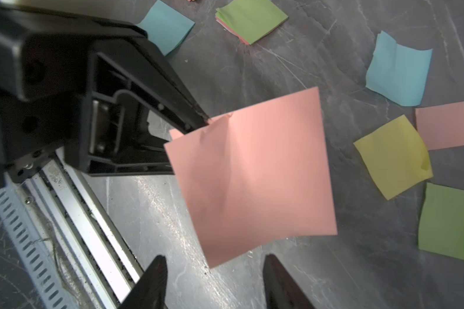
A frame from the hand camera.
[request] Would panning the wrist camera slightly left bring the blue page at x=398, y=69 nearer the image centre? Answer in JSON.
[reply] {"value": "no"}
[request] Compared with the blue page at x=398, y=69, which side edge of the frame is the green page at x=251, y=15 farther from, right or left? Answer in JSON.
[reply] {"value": "right"}
[request] In top-left-origin pixel coordinates, would checking whether the y of the green page at x=251, y=15 exceeds the y of the blue page at x=398, y=69 return true? Answer in JSON.
[reply] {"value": "no"}
